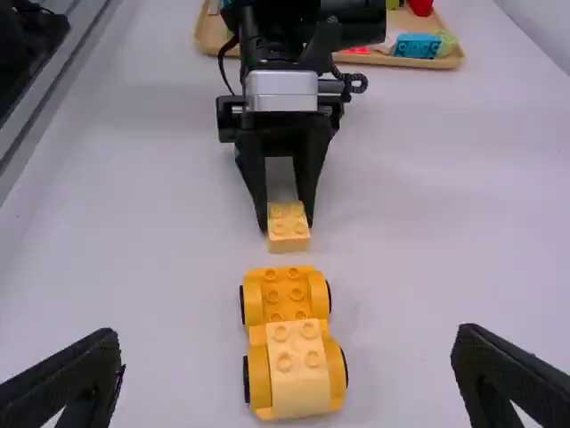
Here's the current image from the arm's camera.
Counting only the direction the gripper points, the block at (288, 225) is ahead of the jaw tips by 178 mm.
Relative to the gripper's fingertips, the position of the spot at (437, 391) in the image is lower.
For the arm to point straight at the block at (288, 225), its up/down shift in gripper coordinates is 54 mm down.
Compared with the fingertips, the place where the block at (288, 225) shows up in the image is higher.
